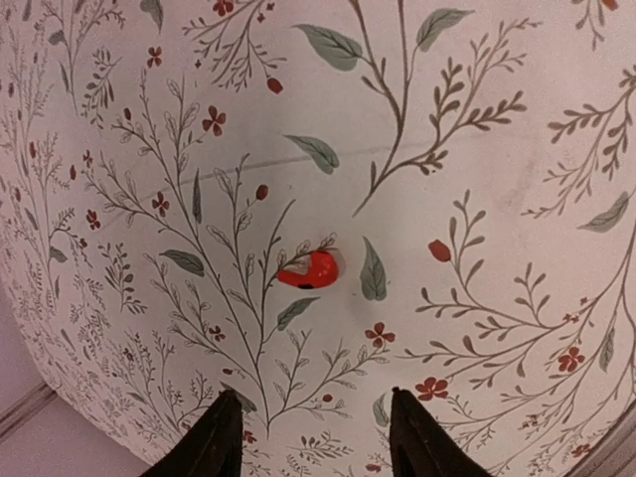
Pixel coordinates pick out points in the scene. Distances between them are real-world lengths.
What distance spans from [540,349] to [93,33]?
0.31 m

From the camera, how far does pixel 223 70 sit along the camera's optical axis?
0.464 ft

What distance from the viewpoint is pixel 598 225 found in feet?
0.36

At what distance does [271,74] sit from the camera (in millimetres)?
135

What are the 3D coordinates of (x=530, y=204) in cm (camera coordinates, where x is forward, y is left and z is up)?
(11.8, -8.6, 1.2)

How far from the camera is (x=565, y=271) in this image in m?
0.12

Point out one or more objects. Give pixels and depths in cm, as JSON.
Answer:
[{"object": "floral tablecloth", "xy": [497, 149], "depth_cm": 11.6}]

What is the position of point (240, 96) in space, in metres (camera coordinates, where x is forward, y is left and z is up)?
(0.143, 0.034, 0.062)

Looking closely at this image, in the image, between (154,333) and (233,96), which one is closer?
(233,96)

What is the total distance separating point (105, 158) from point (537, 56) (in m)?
0.24

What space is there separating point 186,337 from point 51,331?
277mm

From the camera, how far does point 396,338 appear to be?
0.16 m

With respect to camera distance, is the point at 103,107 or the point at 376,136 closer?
the point at 376,136

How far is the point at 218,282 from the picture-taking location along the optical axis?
18.6cm

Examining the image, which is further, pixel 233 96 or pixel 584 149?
pixel 233 96

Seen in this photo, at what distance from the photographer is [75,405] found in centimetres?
42.0

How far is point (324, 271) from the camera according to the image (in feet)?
0.49

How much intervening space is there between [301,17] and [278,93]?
3.5 cm
